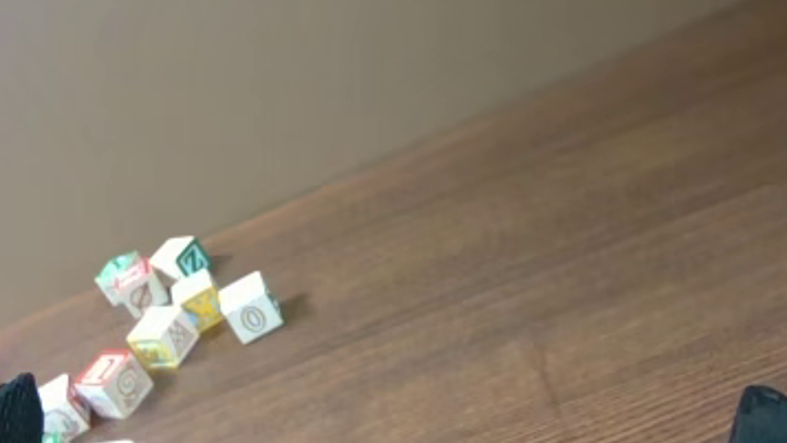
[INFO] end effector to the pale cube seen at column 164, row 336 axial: 30.8 centimetres
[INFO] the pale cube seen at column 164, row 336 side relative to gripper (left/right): left
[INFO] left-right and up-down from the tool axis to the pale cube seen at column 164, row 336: 14.9 centimetres left / 23.3 centimetres down
